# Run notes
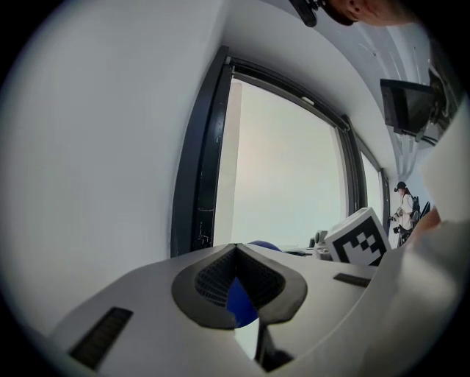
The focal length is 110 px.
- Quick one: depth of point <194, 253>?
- 3.2 inches
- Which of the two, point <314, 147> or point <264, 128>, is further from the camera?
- point <314, 147>
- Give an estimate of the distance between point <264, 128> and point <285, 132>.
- 4.4 inches
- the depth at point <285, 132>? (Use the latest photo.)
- 16.8 inches
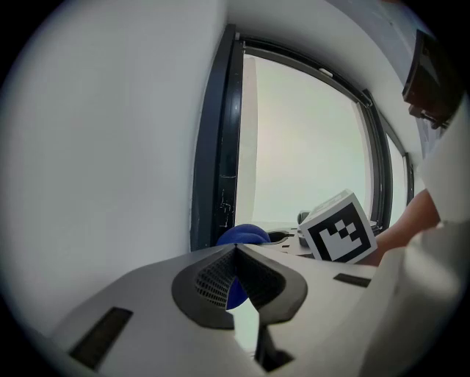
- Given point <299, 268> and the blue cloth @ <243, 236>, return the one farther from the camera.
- the blue cloth @ <243, 236>
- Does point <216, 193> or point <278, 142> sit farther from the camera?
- point <278, 142>
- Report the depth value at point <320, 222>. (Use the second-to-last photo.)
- 16.6 inches
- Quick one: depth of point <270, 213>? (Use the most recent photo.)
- 12.4 inches
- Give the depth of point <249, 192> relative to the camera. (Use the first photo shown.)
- 13.5 inches
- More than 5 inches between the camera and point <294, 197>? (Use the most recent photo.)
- yes
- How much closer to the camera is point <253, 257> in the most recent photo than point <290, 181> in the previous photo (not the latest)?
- 12.6 inches
